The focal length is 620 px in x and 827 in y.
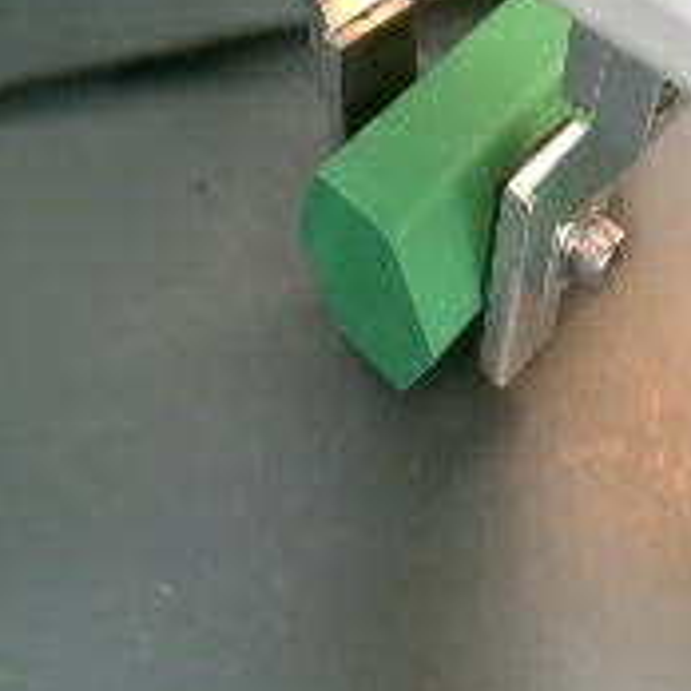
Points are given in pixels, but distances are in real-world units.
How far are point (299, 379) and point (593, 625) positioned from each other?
8.2 centimetres

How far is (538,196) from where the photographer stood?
11.0 cm

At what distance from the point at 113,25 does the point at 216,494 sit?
0.456ft

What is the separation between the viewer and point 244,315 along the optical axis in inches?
6.80

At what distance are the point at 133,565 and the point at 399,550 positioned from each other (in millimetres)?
60

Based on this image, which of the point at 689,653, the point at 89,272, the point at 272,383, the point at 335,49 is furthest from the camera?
the point at 89,272

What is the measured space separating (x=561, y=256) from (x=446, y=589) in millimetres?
57

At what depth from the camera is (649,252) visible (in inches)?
6.60

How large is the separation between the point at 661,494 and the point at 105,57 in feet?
0.665

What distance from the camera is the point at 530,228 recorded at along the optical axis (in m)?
0.112

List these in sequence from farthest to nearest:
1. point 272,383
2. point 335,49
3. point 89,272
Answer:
point 89,272, point 272,383, point 335,49

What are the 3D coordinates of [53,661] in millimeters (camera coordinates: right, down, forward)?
(-62, 50, 133)

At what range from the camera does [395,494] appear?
142mm

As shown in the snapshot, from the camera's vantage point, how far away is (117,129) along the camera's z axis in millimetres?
217

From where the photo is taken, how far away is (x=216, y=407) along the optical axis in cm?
15.9

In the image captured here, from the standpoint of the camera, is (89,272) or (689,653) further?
(89,272)

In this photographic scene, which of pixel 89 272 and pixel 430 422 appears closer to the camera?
pixel 430 422

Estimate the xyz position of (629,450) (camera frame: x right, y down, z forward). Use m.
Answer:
(0.067, 0.018, 0.140)

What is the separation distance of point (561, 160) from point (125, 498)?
0.367ft

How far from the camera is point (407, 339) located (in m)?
0.131

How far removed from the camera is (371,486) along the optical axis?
0.144 metres

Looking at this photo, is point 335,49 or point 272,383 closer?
point 335,49

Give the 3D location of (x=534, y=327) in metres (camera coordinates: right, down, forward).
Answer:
(0.042, -0.003, 0.135)
